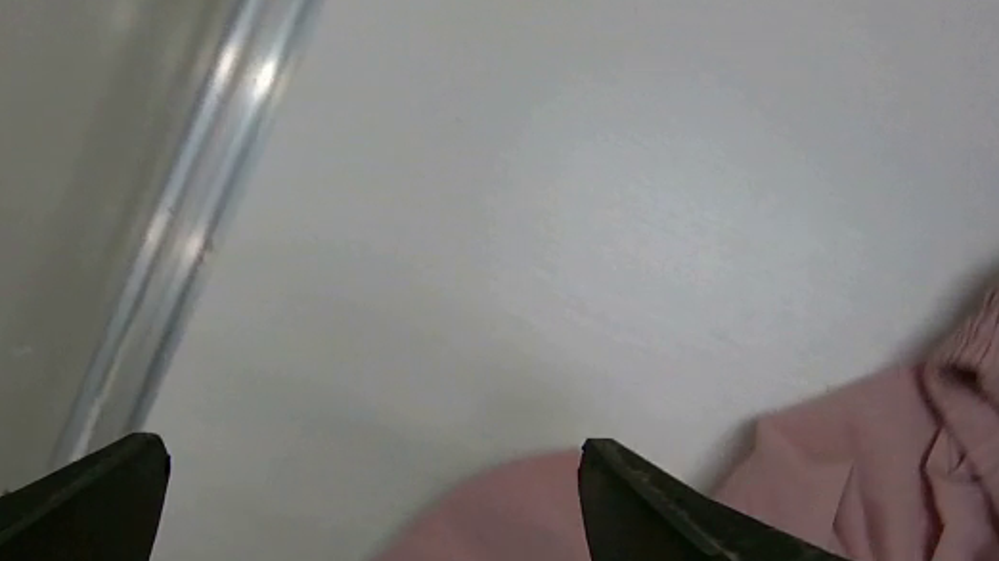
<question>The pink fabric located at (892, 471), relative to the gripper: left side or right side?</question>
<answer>For the pink fabric located at (892, 471), it's right.</answer>
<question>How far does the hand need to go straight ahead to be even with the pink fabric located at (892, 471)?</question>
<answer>About 8.8 centimeters along the axis.</answer>
